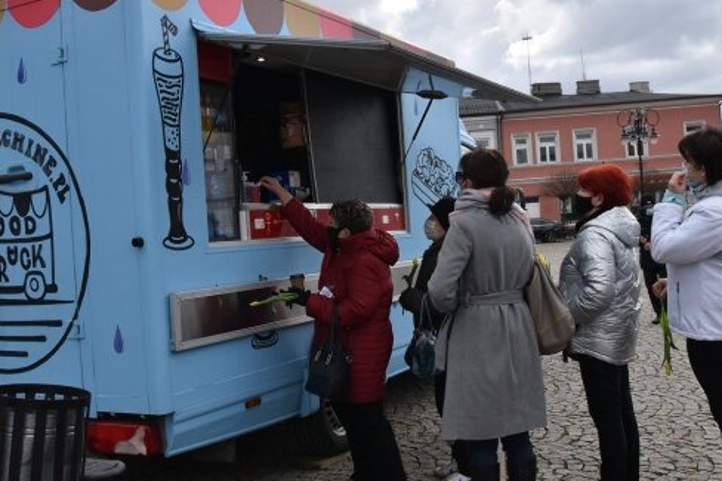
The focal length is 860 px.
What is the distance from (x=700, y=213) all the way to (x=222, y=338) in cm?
231

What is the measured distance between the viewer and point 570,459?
5.27 meters

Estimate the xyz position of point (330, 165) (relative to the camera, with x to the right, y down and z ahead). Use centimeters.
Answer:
(-19, -48, 548)

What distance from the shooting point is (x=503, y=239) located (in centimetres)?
373

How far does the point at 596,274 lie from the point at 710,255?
499 mm

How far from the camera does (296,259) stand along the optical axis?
16.2 ft

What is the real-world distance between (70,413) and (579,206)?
256 centimetres

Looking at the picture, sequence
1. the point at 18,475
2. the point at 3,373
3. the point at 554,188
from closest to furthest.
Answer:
1. the point at 18,475
2. the point at 3,373
3. the point at 554,188

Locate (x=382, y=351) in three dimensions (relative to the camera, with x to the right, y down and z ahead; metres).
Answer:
(0.11, 0.59, 4.56)

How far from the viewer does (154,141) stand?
3962 mm

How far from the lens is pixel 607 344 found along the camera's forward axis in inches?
160

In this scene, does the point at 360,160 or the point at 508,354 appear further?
the point at 360,160

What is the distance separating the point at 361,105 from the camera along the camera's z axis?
5.79m

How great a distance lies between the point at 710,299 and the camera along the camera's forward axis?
3.85m

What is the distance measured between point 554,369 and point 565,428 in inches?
109

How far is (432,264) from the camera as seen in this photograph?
4441mm

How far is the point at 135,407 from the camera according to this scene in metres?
3.95

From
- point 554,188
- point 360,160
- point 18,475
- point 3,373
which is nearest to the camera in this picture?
point 18,475

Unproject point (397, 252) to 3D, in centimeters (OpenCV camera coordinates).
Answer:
(20, 6, 471)

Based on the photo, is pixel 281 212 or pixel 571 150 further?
pixel 571 150

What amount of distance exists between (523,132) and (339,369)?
49130 mm

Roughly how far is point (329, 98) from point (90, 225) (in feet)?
6.32

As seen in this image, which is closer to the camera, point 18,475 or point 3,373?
point 18,475
